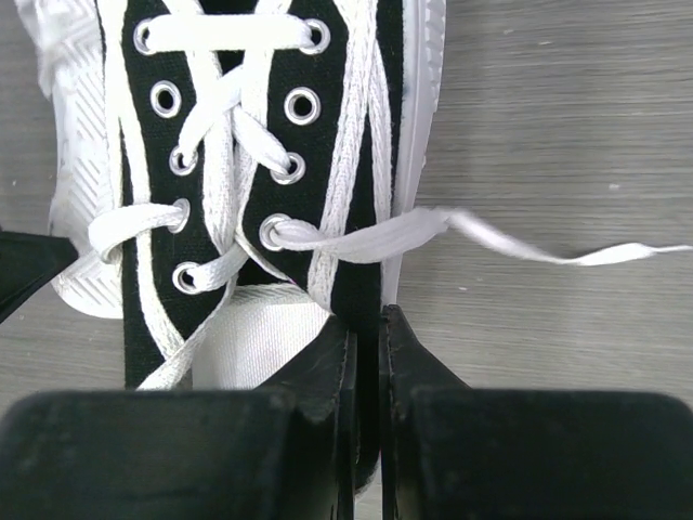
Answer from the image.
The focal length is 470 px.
[request] What's the distance to the surface at (544, 209) from the camera position?
[reply] roughly 0.264 meters
[request] Give the 3D distance separating the surface at (91, 174) and the surface at (90, 345).
[reply] roughly 0.164 meters
[request] what depth is the surface at (90, 345) at
[reply] roughly 0.373 meters
[request] Which lies at the greater depth: the surface at (195, 341) or the surface at (488, 377)?
[reply] the surface at (488, 377)
[request] How far is the surface at (128, 93) from where the picture was taken?
[reply] roughly 0.116 meters
[request] How far is the surface at (195, 341) located from the surface at (128, 93)?
[reply] roughly 0.063 meters
[request] Which object lies further away from the lens, the surface at (253, 377) or the surface at (91, 174)?
[reply] the surface at (91, 174)
